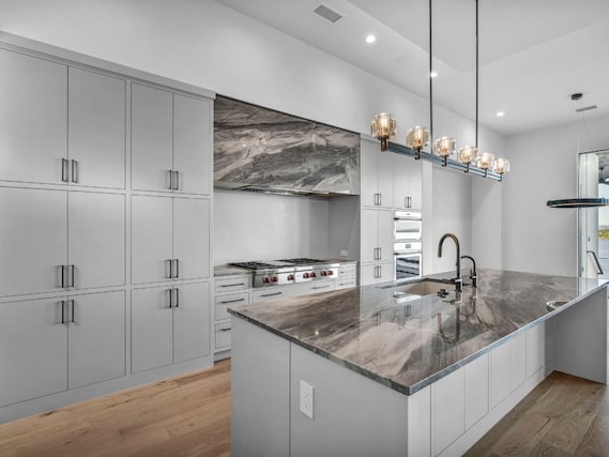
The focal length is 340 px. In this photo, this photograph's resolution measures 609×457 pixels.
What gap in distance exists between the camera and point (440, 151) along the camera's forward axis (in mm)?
3038

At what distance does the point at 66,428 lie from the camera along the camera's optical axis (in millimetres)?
2222

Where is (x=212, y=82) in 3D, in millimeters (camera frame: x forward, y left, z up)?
(3217, 861, 1362)

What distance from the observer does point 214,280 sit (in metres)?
3.20

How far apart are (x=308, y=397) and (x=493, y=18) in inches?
138

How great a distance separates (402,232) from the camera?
192 inches

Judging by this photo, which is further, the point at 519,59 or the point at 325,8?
the point at 519,59

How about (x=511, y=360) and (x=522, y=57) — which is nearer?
(x=511, y=360)

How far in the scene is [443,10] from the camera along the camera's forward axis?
300cm

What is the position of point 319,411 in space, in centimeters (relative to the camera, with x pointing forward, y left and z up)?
(128, -6, -68)

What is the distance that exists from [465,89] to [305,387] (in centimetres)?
519

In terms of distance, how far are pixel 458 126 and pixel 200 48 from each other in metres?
4.71

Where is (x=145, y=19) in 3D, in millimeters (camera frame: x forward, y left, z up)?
(2864, 1324, 1733)

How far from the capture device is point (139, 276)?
2781 millimetres

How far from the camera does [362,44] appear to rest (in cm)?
392

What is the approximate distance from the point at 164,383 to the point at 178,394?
0.84 feet

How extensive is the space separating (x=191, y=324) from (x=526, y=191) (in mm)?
6831

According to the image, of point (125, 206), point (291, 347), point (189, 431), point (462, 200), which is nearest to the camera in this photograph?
point (291, 347)

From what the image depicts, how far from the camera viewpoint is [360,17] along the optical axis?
3429mm

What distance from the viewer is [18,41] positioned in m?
2.28

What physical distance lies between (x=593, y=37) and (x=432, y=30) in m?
1.96

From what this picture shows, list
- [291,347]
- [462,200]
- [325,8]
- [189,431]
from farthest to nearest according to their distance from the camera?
[462,200], [325,8], [189,431], [291,347]

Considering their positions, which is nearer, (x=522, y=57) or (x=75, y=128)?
(x=75, y=128)
